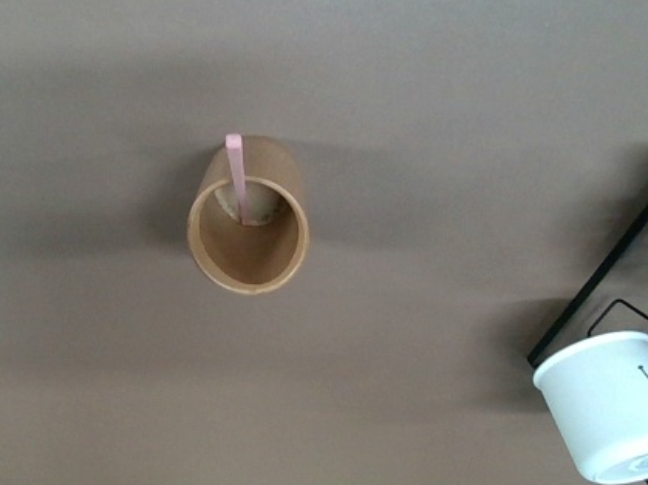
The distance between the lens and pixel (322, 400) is 59 cm.
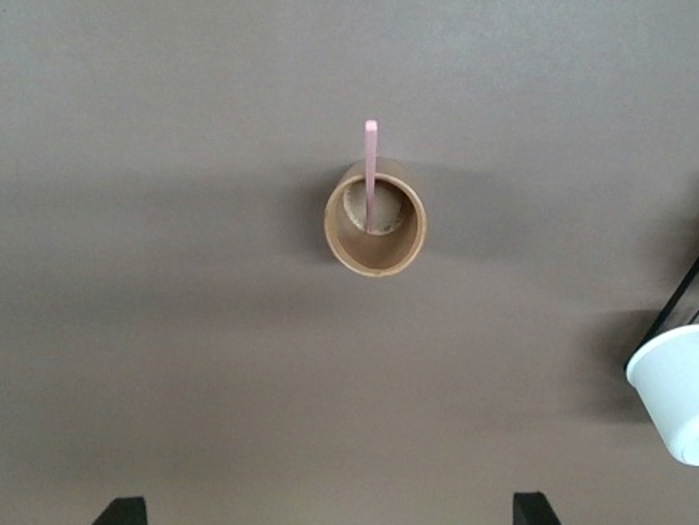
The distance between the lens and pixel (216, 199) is 61 cm.
